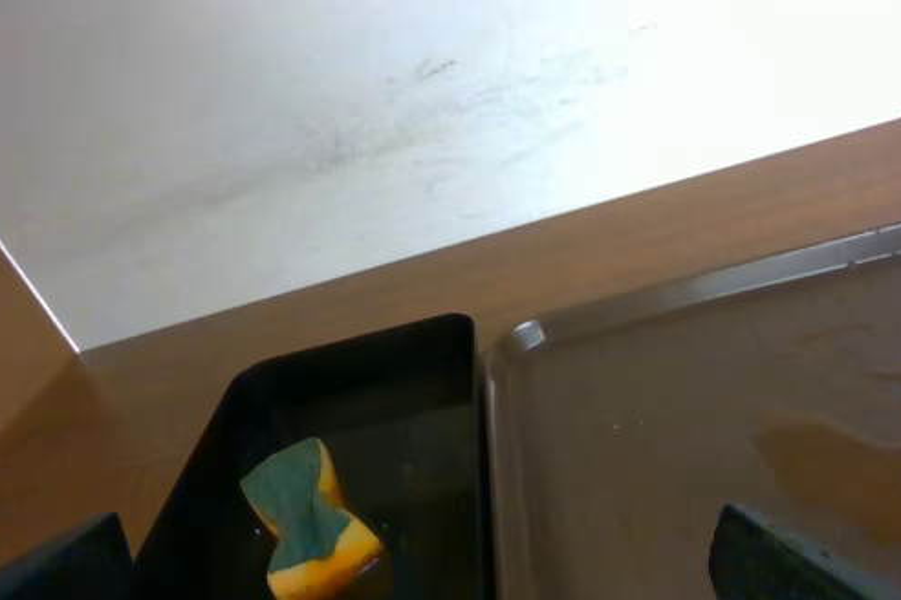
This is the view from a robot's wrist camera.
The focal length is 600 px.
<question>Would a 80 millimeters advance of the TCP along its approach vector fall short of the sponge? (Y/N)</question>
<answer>Y</answer>
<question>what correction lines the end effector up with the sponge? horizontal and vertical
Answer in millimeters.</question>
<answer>Left 48 millimeters, down 151 millimeters</answer>
